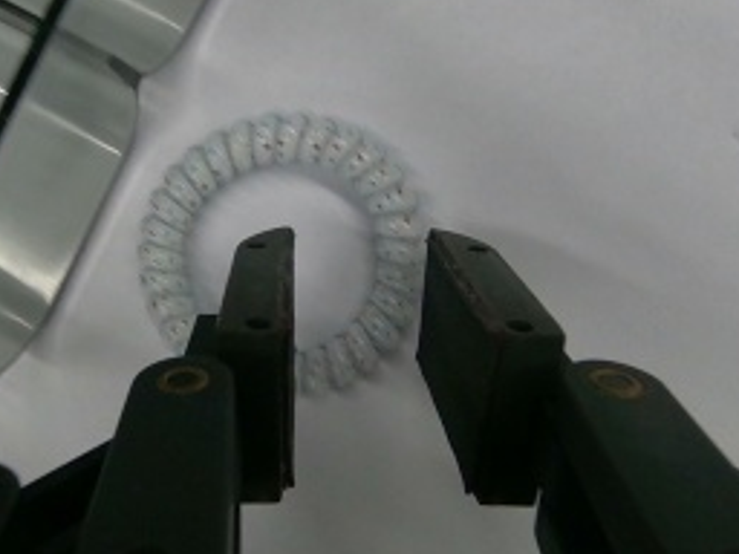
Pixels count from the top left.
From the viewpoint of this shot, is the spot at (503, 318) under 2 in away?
No

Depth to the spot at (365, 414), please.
4.8 in

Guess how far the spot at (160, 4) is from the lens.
4.5 in

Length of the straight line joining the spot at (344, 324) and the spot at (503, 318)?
1.8 in

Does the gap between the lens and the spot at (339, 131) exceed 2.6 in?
Yes

